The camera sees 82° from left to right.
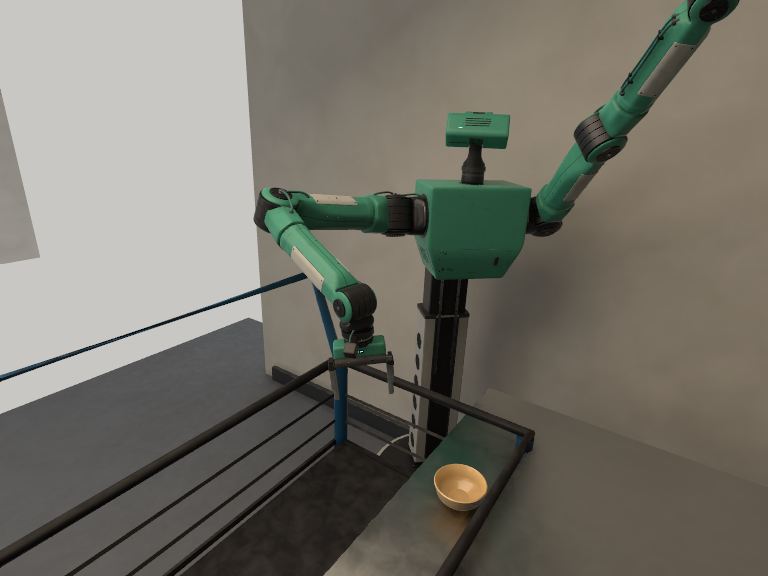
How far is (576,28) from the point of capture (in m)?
1.522

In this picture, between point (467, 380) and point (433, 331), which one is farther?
point (467, 380)

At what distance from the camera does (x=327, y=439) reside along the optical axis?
2.474 m

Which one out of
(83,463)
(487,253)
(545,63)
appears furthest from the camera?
(83,463)

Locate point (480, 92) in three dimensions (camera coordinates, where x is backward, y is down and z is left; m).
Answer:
(-1.762, -0.773, -0.381)

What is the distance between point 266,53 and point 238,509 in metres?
2.253

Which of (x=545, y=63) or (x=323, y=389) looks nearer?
(x=545, y=63)

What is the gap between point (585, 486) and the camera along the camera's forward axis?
3.193ft

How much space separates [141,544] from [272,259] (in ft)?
5.125

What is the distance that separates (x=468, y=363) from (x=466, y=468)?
3.916 feet

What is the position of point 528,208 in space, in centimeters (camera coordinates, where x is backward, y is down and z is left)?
(-137.9, -24.6, -44.7)

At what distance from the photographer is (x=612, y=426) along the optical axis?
5.938 ft

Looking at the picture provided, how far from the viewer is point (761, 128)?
4.338 ft

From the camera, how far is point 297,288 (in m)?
2.682

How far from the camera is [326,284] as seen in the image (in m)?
0.931

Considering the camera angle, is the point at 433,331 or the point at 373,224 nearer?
the point at 373,224

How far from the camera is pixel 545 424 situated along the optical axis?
117.5 cm

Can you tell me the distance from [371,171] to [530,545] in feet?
5.641

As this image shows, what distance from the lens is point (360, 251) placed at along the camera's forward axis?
232.6 centimetres

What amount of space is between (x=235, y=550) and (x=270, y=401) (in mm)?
359

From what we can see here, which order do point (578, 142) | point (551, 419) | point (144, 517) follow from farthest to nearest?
point (144, 517)
point (551, 419)
point (578, 142)

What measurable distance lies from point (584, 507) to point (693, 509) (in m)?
0.228

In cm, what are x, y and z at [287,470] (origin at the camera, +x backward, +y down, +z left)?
(-224.3, 91.8, 48.6)
